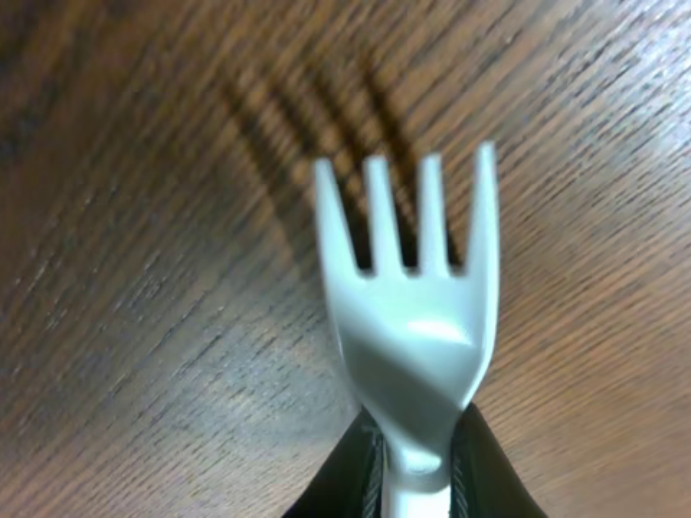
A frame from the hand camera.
Question: Could you work out the full three-part move from my fingertips to the white fork? A rough figure will do. Spell it out.
Answer: Right two millimetres / up thirty-two millimetres / back nine millimetres

